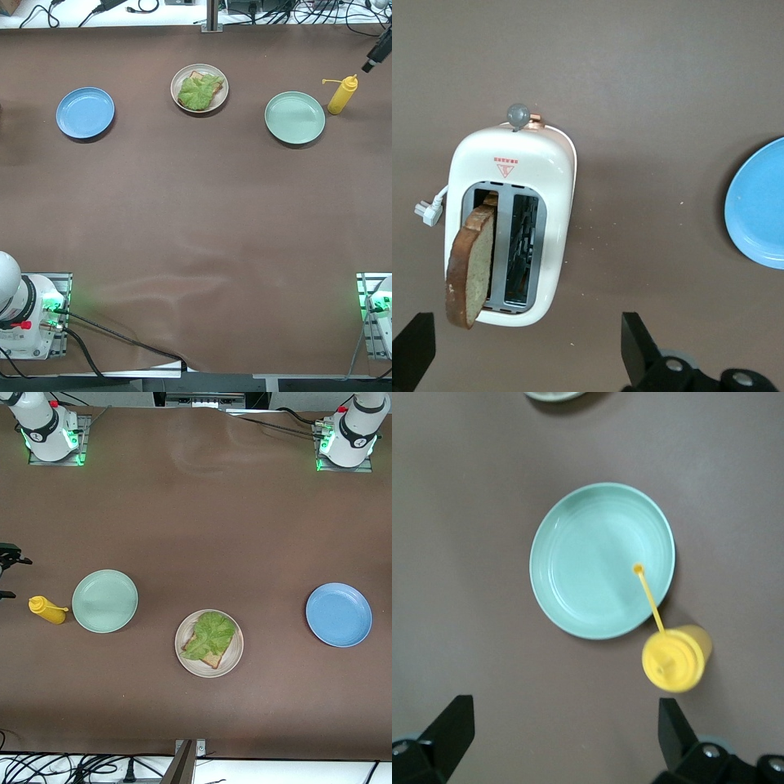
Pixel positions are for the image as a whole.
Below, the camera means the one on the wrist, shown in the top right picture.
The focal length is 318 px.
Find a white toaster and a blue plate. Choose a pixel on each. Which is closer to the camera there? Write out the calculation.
White toaster: at (554, 164), depth ≈ 31.1 cm
Blue plate: at (772, 204), depth ≈ 45.7 cm
Compare the depths: 31.1 < 45.7
Closer to the camera: white toaster
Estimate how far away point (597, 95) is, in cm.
44.2
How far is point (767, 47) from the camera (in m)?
0.409
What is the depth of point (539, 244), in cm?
33.4
